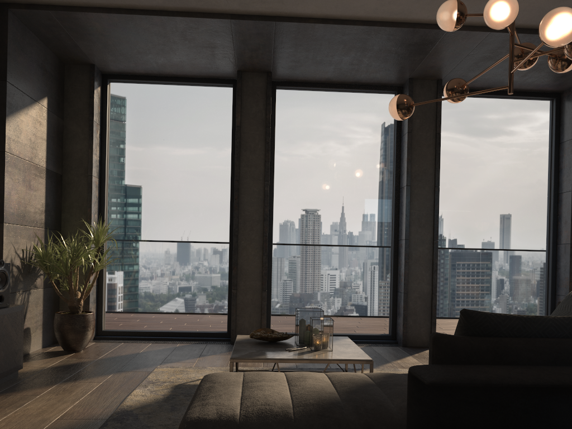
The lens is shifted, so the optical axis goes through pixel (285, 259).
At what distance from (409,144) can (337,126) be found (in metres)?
0.86

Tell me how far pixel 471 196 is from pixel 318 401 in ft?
14.9

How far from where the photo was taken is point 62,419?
9.40ft

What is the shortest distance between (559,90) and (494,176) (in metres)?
1.24

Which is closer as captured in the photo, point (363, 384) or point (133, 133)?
point (363, 384)

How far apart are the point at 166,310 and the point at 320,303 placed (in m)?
1.78

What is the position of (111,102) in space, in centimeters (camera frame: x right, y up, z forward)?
(-199, 180, 563)

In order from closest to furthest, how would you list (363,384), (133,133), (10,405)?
(363,384), (10,405), (133,133)

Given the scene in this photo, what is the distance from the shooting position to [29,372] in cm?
394

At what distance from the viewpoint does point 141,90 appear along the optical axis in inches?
222

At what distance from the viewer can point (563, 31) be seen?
246cm

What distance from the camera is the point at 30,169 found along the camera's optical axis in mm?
4612

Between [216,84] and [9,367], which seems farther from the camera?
[216,84]

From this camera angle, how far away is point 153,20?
4.29 m

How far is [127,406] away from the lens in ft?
10.1

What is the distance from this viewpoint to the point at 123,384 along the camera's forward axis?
3669 mm

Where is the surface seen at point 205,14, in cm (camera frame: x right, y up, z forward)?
(-69, 210, 423)

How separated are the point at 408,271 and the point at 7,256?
13.0ft

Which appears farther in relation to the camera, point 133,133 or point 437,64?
point 133,133

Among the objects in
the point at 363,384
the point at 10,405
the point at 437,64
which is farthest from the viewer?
the point at 437,64

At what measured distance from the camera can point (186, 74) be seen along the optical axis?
5547mm

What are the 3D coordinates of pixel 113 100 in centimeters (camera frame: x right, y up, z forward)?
(-197, 182, 563)

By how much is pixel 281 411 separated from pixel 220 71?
4.46 m
